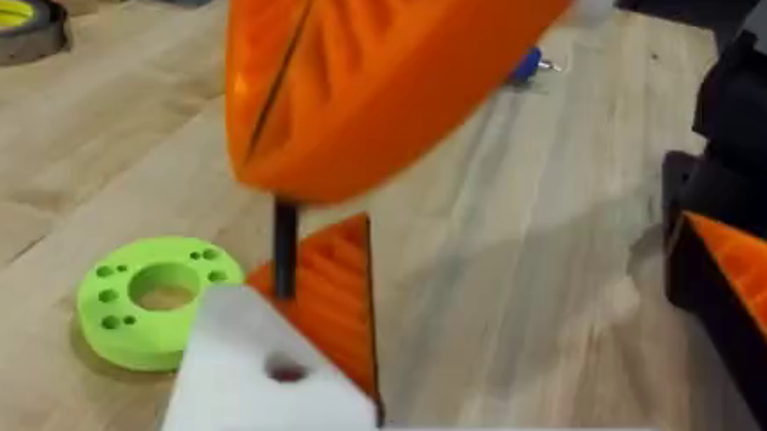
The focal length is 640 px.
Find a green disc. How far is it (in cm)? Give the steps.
Pixel: (143, 287)
Endpoints: (103, 358), (194, 239)
Apparent span = √((194 - 103)² + (358 - 239)²) = 150 px
Physical span ≈ 8.5 cm
Distance = focal length · physical span / apparent span = 640 · 8.5 / 150 = 36.3 cm
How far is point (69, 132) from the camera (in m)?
0.489
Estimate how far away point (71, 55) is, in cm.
58.5
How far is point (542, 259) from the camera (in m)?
0.439
